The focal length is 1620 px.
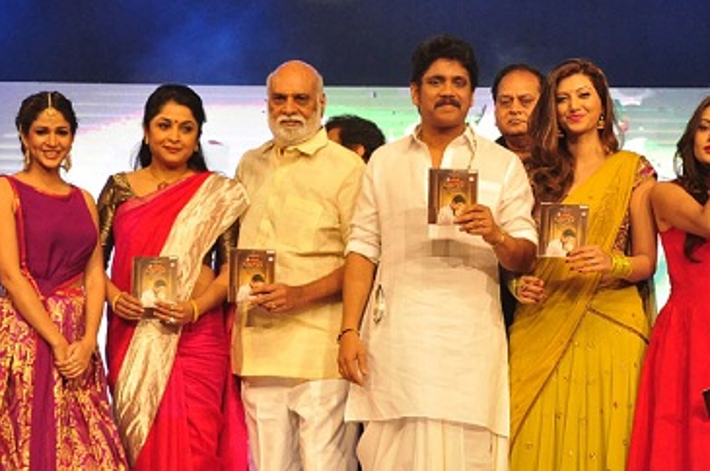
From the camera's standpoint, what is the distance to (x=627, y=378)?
197 inches

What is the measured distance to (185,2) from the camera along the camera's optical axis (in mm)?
10373

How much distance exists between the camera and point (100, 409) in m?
5.29

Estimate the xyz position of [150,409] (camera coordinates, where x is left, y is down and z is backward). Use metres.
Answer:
(0.68, 0.58, -5.37)

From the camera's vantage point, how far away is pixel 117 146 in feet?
34.3

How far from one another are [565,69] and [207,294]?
1.41 metres

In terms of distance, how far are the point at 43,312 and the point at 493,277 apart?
1.45 metres

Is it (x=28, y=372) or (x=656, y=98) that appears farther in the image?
(x=656, y=98)

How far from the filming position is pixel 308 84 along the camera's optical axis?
5468 millimetres

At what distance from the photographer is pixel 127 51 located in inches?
409

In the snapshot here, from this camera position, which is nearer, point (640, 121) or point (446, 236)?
point (446, 236)

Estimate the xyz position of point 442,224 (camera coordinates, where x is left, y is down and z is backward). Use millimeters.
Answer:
(-260, -32, -4810)

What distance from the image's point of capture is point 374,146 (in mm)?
6288

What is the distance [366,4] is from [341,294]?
17.1 ft

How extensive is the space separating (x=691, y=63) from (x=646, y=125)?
477mm

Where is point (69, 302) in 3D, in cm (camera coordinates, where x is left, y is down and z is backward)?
(93, 22, -531)

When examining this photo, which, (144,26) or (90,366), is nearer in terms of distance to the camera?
(90,366)

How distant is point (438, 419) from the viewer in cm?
497

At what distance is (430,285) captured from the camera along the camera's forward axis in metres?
5.06

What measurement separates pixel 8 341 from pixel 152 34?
214 inches

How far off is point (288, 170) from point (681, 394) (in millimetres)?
1530
